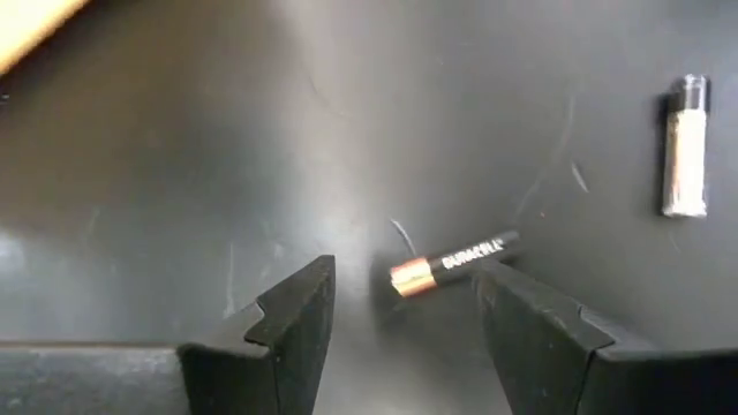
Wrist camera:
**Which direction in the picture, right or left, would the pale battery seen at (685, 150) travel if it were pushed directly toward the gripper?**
left

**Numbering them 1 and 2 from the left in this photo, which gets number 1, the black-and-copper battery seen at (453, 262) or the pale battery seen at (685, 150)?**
the black-and-copper battery

